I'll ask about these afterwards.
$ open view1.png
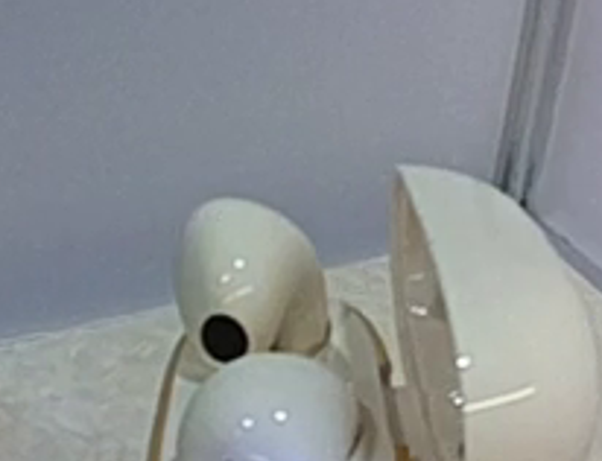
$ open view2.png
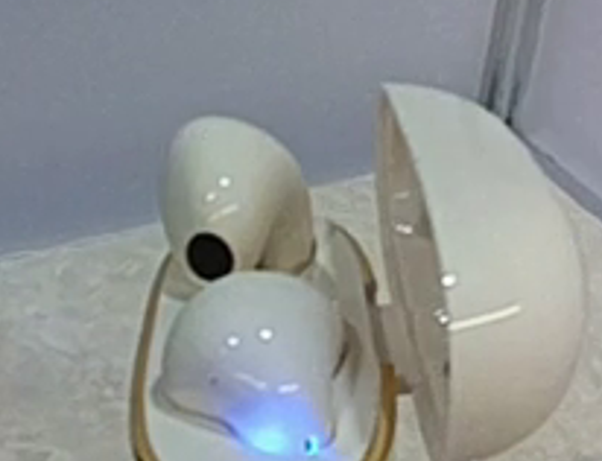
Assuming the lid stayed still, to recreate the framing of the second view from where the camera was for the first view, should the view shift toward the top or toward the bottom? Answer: toward the bottom
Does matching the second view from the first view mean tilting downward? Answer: yes
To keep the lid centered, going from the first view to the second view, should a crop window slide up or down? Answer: up
